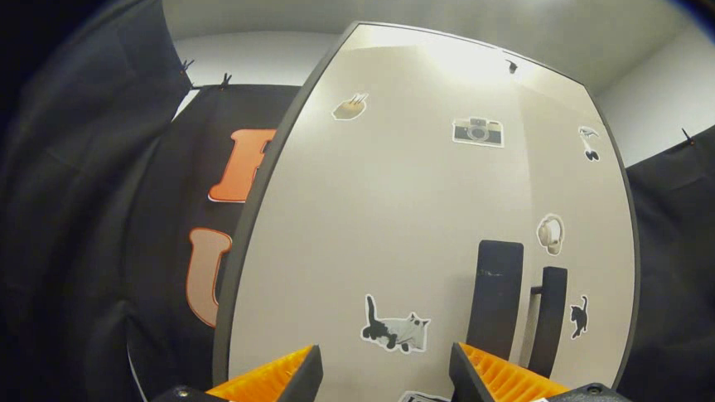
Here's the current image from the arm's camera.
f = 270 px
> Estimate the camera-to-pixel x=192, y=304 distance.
63.8 cm
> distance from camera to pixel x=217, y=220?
73.3 cm
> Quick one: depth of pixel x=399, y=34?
39.7 cm
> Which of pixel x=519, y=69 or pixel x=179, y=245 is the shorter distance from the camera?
pixel x=519, y=69
